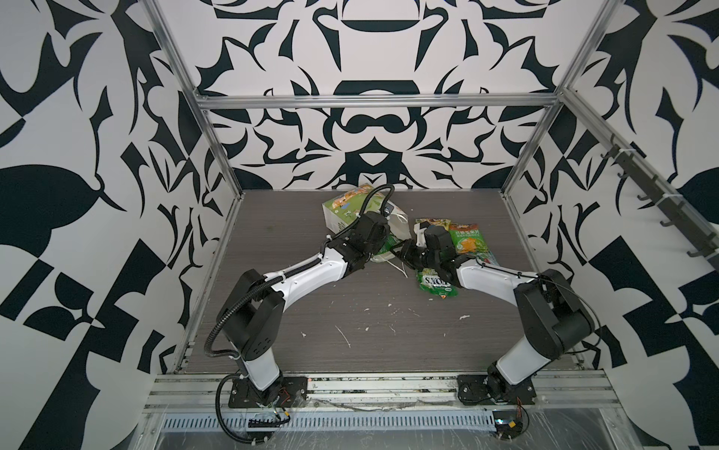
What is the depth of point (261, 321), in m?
0.450
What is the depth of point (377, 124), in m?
1.031
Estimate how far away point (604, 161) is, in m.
0.785
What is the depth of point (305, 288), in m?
0.547
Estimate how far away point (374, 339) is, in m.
0.845
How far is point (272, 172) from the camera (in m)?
1.204
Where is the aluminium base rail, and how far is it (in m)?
(579, 390), 0.769 m
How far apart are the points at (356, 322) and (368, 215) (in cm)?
39.0
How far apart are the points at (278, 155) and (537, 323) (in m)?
1.020
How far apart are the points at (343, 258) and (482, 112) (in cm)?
77.1
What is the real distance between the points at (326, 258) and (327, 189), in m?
0.723
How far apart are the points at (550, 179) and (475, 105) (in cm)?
37.2
